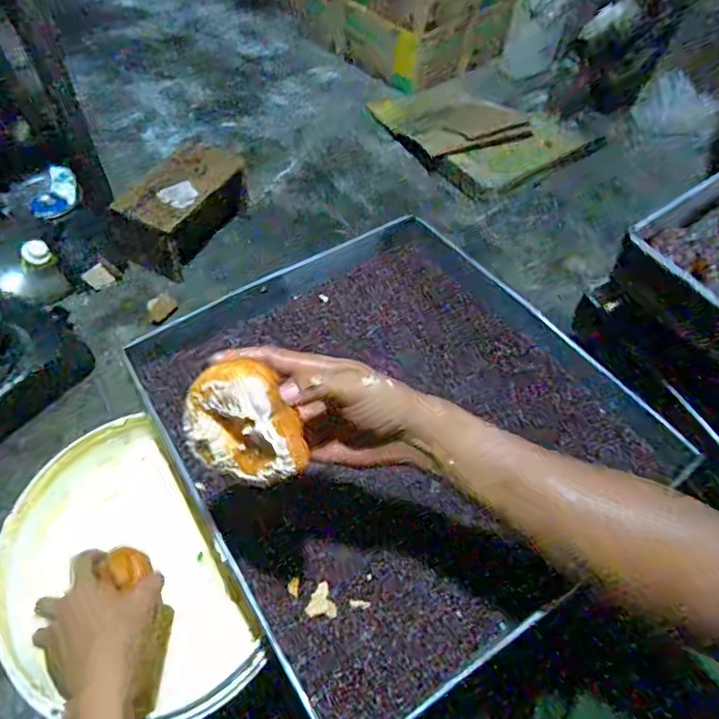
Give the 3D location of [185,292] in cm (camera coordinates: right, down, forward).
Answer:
(-41.5, -16.0, 122.5)

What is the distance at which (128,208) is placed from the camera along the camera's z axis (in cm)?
114.2

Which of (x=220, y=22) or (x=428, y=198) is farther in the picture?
(x=220, y=22)

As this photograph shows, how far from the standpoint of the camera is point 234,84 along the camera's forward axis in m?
1.791

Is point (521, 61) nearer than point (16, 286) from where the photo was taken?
No

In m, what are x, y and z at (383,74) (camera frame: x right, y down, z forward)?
(0.075, -0.968, 1.760)

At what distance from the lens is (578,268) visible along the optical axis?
129.9 cm

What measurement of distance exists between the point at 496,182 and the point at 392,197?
28.4 centimetres

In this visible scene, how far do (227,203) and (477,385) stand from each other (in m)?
0.831

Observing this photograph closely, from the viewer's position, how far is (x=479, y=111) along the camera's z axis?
5.364 feet

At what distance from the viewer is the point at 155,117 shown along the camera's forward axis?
1656 millimetres

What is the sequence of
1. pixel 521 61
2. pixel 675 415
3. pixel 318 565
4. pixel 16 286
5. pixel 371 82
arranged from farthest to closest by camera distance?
pixel 371 82 > pixel 521 61 > pixel 16 286 > pixel 675 415 > pixel 318 565

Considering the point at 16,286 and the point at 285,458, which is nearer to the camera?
the point at 285,458

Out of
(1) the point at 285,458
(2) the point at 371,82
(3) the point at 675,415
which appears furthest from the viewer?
(2) the point at 371,82

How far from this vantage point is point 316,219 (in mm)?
1453

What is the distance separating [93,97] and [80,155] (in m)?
0.518

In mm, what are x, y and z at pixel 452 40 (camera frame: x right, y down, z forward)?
(285, -998, 1632)

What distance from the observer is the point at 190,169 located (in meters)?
1.220

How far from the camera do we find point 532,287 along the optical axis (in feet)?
4.622

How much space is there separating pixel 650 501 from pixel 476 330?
0.337 metres

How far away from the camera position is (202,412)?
1.215 ft

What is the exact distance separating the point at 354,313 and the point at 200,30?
194.4 centimetres

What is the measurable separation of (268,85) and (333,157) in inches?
21.49
